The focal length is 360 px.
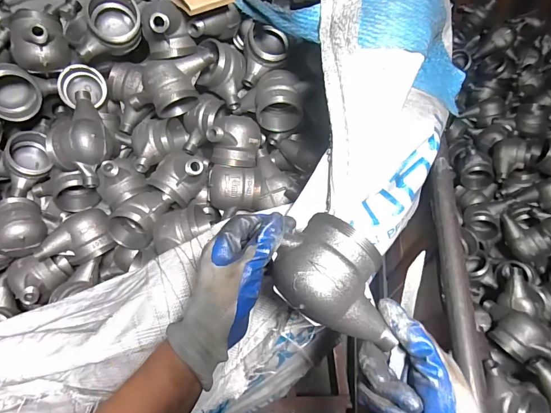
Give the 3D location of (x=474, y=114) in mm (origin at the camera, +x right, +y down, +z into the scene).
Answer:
(606, -283, 1151)

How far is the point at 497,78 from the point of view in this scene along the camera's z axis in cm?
121.0

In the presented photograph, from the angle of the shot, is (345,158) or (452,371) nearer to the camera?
(452,371)

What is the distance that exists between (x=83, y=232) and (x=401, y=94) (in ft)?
1.709

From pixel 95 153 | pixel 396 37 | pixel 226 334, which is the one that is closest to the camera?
pixel 226 334

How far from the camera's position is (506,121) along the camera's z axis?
1117 mm

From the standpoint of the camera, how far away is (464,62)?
4.015ft

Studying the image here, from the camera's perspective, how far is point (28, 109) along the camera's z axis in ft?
1.870

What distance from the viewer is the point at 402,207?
0.484m

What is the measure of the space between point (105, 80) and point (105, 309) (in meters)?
0.410

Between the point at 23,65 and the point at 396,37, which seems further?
the point at 23,65

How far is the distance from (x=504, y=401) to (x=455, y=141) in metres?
0.751

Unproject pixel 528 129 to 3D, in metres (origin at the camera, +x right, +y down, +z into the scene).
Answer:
(0.699, -0.215, 1.054)

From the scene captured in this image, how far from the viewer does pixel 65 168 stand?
58.4 cm

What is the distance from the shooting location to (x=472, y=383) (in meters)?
0.473

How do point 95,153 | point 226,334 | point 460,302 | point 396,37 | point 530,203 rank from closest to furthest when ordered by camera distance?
1. point 226,334
2. point 396,37
3. point 460,302
4. point 95,153
5. point 530,203

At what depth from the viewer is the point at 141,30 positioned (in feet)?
1.832

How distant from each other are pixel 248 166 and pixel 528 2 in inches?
47.83

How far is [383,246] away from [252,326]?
20.3cm

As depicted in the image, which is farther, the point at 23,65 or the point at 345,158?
the point at 23,65

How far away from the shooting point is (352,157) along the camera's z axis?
43.5cm

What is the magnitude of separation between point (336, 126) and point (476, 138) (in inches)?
33.18

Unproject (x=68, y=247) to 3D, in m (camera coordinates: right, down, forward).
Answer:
(-0.347, 0.068, 0.584)
